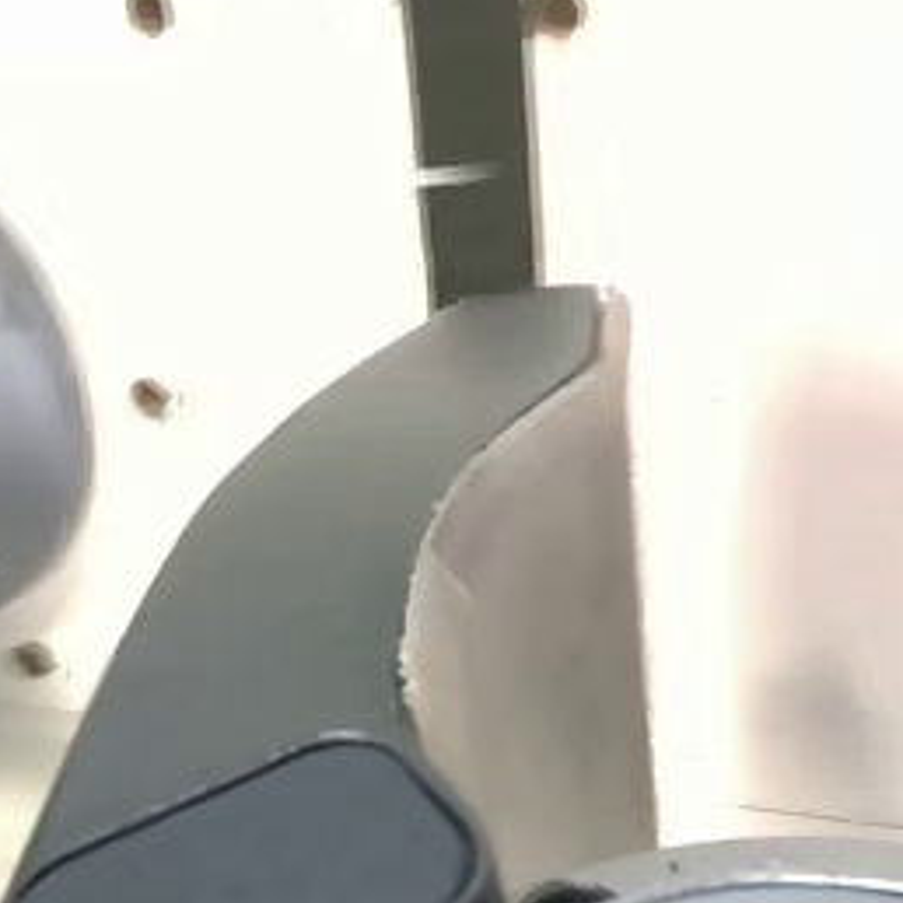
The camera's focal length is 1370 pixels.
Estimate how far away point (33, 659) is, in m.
0.273
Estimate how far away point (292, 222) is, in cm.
22.1
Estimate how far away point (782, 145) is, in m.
0.200
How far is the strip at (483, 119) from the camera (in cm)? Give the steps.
True size: about 1.8 cm
Endpoints: (415, 125), (530, 115)
Apparent size = sqrt((530 - 415)^2 + (125 - 115)^2) = 115 px
Distance from the camera = focal length * true size / apparent size = 1370 * 1.8 / 115 = 21.4 cm
